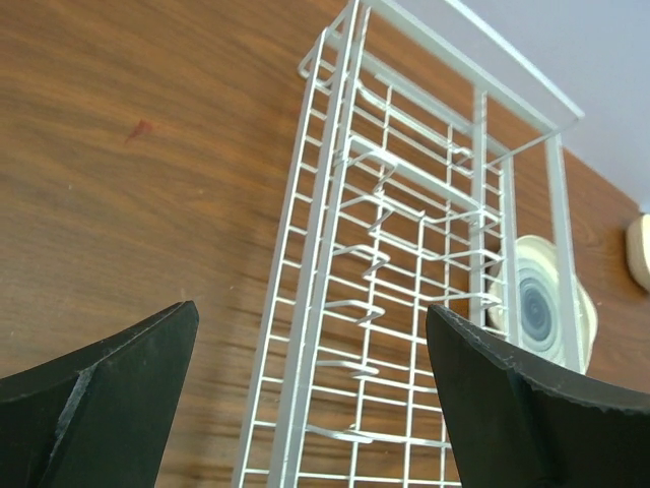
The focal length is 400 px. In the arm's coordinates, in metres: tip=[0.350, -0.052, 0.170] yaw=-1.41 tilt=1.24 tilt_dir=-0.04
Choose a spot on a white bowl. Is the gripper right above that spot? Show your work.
White bowl: at (540, 332)
Going straight down, the gripper lands at: (201, 347)
Gap right in the picture ≈ 0.402 m
Gap up in the picture ≈ 0.036 m
Picture right, in the arm's axes = (cos(yaw), sin(yaw)) = (cos(-1.41), sin(-1.41)) = (0.160, -0.987)
Picture up, in the arm's axes = (-sin(yaw), cos(yaw)) = (0.987, 0.160)
Move = gap right · picture right + gap up · picture up = 0.402 · (0.160, -0.987) + 0.036 · (0.987, 0.160) = (0.100, -0.391) m
Target = tip + move = (0.350, -0.052) + (0.100, -0.391) = (0.450, -0.443) m
Length of the move = √(0.100² + (-0.391)²) = 0.404 m
Lined up (within 0.02 m)? 0.404 ≥ 0.02, so no
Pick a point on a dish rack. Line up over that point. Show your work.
Dish rack: at (398, 223)
Going straight down, the gripper lands at: (201, 347)
Gap right in the picture ≈ 0.186 m
Gap up in the picture ≈ 0.134 m
Picture right, in the arm's axes = (cos(yaw), sin(yaw)) = (cos(-1.41), sin(-1.41)) = (0.160, -0.987)
Picture up, in the arm's axes = (-sin(yaw), cos(yaw)) = (0.987, 0.160)
Move = gap right · picture right + gap up · picture up = 0.186 · (0.160, -0.987) + 0.134 · (0.987, 0.160) = (0.162, -0.162) m
Target = tip + move = (0.350, -0.052) + (0.162, -0.162) = (0.512, -0.214) m
Length of the move = √(0.162² + (-0.162)²) = 0.229 m
Lined up before moving (within 0.02 m)? 0.229 ≥ 0.02, so no
